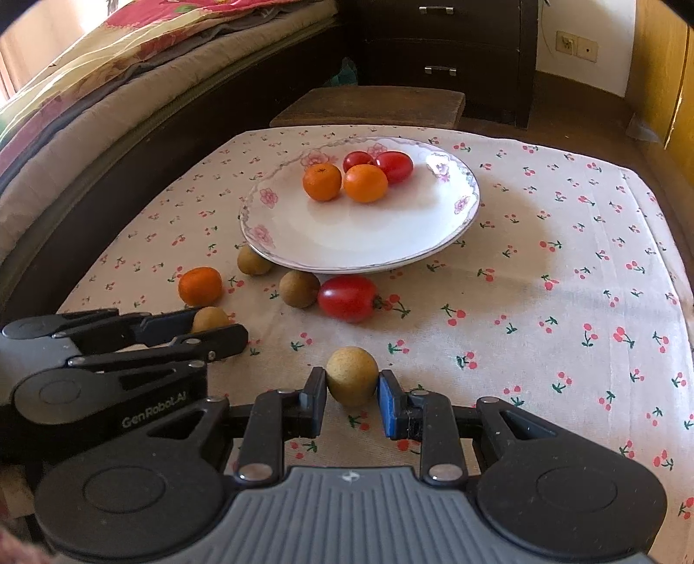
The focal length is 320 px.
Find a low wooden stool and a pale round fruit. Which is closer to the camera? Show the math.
Low wooden stool: at (338, 104), depth ≈ 43.2 cm
Pale round fruit: at (352, 368), depth ≈ 13.5 cm
Depths: 13.5 < 43.2
Closer to the camera: pale round fruit
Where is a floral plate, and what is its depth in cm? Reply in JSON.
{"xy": [341, 235], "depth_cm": 24.6}
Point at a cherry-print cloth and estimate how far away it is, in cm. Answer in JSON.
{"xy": [558, 308], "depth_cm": 18.2}
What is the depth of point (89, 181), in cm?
29.2
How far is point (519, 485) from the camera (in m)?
0.048
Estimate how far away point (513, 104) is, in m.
0.733
